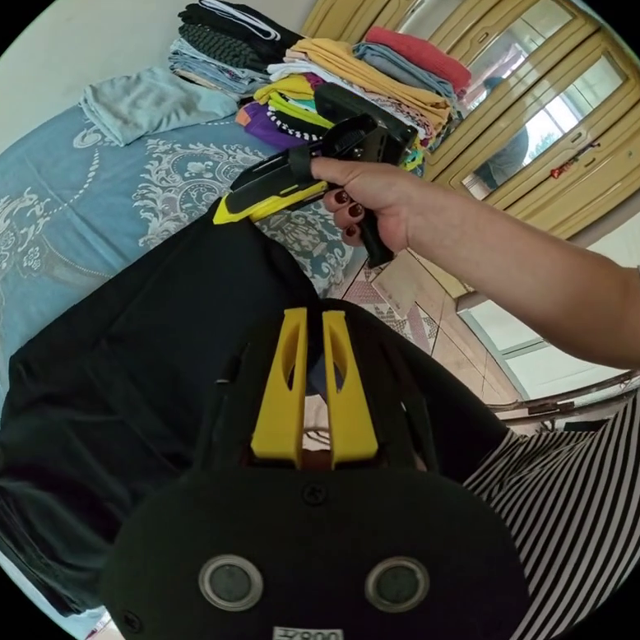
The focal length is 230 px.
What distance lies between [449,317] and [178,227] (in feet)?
6.298

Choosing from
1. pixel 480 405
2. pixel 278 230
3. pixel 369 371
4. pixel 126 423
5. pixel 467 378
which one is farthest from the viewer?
pixel 467 378

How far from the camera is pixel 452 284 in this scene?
175.3 cm

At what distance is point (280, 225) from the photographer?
43.7 centimetres

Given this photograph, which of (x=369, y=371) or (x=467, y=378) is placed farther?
(x=467, y=378)

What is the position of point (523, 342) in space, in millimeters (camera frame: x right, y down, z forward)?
(1889, 206, 1645)

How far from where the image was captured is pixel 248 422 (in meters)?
0.068

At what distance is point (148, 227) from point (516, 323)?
233.6 cm

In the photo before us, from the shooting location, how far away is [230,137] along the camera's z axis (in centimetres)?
48.2

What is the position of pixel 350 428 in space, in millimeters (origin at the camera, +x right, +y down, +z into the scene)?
(10, 34, 68)

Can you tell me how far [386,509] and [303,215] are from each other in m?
0.510

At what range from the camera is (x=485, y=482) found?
0.723 ft

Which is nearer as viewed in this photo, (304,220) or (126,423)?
(126,423)

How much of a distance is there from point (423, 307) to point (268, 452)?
67.83 inches

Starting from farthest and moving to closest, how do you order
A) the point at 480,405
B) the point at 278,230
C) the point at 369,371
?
1. the point at 278,230
2. the point at 480,405
3. the point at 369,371

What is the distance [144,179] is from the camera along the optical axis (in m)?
0.343

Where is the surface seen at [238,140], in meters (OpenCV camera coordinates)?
(-0.216, -0.485, 0.489)

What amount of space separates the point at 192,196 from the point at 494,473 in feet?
2.295

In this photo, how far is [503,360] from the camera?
1.888 meters

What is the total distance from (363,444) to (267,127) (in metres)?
0.701

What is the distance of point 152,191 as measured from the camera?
1.134 ft

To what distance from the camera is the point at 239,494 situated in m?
0.045

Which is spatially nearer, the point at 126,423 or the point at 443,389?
the point at 126,423
